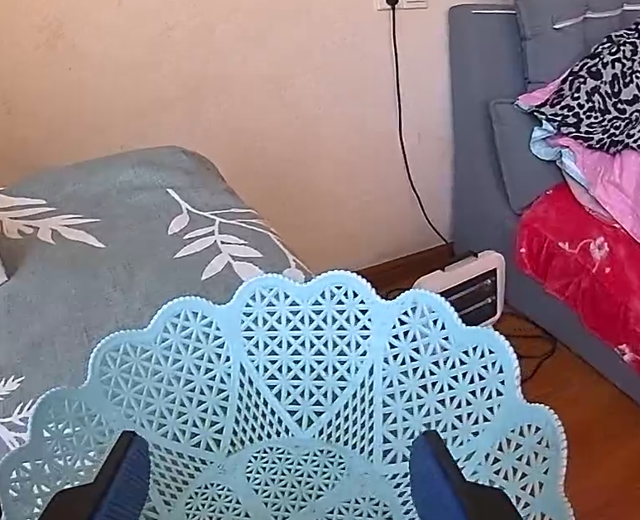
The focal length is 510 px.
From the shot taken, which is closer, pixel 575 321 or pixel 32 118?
pixel 32 118

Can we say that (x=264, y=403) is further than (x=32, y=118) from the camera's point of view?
No

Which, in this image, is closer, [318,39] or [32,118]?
[32,118]

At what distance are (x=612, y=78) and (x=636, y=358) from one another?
0.74 meters

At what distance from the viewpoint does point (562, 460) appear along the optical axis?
13.8 centimetres

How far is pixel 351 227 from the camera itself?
60.49 inches

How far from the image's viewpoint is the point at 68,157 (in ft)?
3.61

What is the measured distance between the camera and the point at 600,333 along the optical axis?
1.14 metres

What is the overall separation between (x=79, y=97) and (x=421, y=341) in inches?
44.05

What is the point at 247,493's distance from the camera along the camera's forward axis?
0.20 m

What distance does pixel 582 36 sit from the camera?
4.166 ft

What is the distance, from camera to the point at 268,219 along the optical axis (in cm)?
140.6

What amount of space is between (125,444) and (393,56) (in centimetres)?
143.2

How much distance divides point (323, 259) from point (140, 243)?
3.695 ft

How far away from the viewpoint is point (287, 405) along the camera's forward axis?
23.7 centimetres

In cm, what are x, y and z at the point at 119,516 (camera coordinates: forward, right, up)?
(8.7, -4.0, -5.1)

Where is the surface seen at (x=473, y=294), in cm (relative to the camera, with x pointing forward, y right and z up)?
(133.0, 41.6, -8.6)
